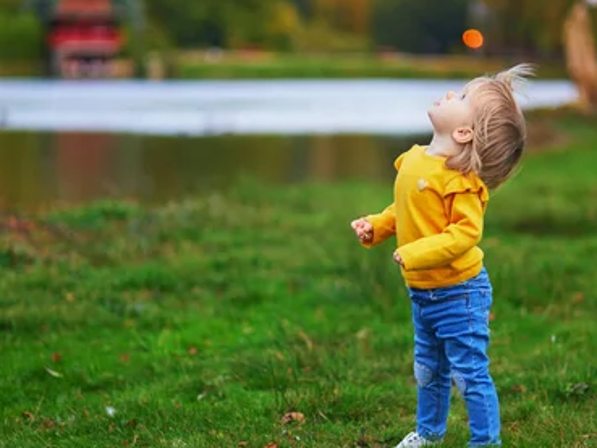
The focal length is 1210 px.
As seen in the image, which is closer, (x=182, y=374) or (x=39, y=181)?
(x=182, y=374)

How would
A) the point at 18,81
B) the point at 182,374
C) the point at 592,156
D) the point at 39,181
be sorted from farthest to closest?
1. the point at 18,81
2. the point at 592,156
3. the point at 39,181
4. the point at 182,374

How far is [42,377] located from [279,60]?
2037 inches

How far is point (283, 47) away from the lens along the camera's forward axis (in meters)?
61.2

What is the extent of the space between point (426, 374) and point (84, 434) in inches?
57.5

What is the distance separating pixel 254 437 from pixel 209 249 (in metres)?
4.65

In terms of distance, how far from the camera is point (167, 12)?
5731 cm

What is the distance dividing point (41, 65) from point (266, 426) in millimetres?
47169

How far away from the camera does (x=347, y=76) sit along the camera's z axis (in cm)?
5403

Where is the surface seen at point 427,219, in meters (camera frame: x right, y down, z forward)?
(0.49, -0.02, 4.55)

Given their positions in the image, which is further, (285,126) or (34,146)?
(285,126)

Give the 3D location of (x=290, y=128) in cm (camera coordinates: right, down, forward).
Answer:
(-16, -194, 2458)

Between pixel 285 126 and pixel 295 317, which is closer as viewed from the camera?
pixel 295 317

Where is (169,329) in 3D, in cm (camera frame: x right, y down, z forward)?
(-74, 60, 691)

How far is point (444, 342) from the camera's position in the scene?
469 cm

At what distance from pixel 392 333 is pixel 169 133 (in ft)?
53.4

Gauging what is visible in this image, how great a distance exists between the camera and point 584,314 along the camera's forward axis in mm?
7169

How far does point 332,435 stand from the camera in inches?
195

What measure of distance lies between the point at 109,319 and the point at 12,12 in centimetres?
4460

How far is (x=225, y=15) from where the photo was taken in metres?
58.0

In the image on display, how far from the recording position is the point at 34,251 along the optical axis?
29.0ft

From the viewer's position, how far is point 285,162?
58.3 feet

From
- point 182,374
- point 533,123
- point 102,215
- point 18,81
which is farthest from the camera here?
point 18,81
